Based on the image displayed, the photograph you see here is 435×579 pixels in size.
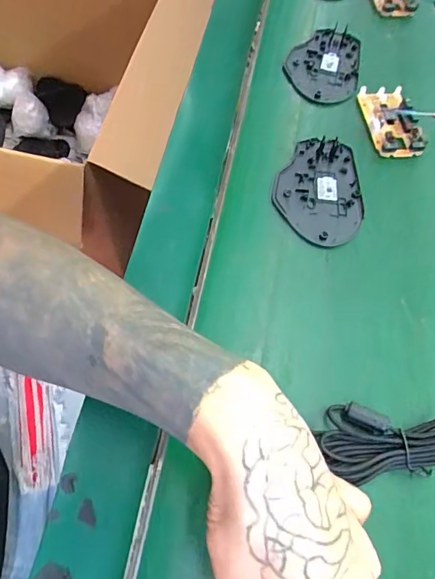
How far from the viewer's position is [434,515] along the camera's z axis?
0.28 meters

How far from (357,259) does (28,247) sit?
0.24 metres

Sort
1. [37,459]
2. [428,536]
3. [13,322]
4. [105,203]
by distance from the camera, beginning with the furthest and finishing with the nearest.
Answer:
[105,203] → [37,459] → [428,536] → [13,322]

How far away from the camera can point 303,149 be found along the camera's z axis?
1.314ft

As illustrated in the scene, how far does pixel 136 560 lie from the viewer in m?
0.25

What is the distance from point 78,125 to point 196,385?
2.691 ft

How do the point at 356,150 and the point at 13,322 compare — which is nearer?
the point at 13,322

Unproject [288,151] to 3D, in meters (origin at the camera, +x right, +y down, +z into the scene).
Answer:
(0.063, -0.123, 0.398)

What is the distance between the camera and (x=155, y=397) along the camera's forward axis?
20.7cm

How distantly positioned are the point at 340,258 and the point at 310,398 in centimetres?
11.8

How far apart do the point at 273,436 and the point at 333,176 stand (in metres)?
0.26

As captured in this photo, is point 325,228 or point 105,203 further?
point 105,203

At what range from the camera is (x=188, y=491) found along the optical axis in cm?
28.4

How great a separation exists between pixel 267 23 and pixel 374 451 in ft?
1.49

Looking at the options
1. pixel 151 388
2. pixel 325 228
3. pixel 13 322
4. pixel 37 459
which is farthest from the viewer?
pixel 37 459

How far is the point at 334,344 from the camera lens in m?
0.32

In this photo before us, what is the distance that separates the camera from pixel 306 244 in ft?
1.17

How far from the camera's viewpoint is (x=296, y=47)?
465 mm

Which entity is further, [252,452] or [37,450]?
[37,450]

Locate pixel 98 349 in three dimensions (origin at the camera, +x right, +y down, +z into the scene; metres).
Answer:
(-0.058, 0.029, 0.218)

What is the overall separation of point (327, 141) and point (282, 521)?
324mm

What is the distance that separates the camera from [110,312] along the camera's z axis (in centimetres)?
22.9

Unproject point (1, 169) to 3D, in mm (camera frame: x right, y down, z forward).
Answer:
(-251, -139, 517)
